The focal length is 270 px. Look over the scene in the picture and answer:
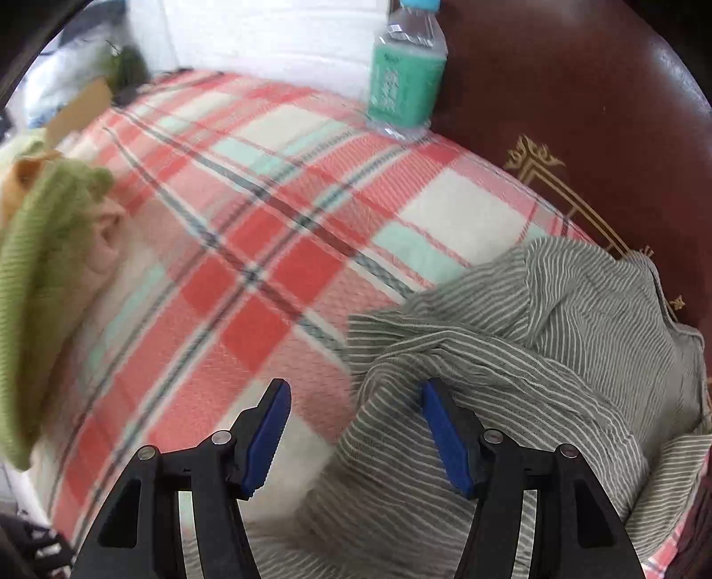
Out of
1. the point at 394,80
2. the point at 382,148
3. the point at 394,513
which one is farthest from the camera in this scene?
the point at 382,148

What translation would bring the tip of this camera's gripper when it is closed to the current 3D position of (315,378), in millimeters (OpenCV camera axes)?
(-23, -1, 9)

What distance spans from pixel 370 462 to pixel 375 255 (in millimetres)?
119

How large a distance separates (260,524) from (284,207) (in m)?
0.201

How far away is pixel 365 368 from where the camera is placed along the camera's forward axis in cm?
13.5

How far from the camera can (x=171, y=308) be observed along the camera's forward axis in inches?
5.84

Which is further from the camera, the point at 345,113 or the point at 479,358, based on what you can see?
the point at 345,113

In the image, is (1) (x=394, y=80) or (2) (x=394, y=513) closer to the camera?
(2) (x=394, y=513)

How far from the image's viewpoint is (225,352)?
141 millimetres

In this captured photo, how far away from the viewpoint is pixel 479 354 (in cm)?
12.5

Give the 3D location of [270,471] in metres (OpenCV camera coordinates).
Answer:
(-0.045, 0.083, 0.118)

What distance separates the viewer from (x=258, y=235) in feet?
0.560

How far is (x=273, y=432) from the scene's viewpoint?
0.300 ft

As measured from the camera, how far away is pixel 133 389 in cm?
12.7

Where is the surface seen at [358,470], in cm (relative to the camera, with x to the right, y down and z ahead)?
(0.1, 7.5, 11.2)

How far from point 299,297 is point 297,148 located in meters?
0.148

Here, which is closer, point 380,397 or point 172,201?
point 380,397

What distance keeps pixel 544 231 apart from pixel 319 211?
185 mm

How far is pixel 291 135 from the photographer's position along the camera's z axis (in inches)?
8.56

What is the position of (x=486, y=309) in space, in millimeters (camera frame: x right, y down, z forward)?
(72, 0, 141)

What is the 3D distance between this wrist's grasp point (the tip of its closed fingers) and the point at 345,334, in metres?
0.031

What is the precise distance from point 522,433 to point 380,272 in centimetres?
12.2

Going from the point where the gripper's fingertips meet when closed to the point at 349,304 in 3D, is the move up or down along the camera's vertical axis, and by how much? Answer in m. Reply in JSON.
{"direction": "up", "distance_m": 0.039}

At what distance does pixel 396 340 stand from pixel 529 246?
0.119 meters

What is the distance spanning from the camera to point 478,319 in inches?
5.50

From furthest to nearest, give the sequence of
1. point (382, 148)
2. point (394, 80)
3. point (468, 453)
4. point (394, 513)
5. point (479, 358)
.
point (382, 148), point (394, 80), point (479, 358), point (394, 513), point (468, 453)

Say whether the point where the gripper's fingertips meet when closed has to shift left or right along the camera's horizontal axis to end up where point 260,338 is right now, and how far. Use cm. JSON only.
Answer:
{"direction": "left", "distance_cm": 5.5}
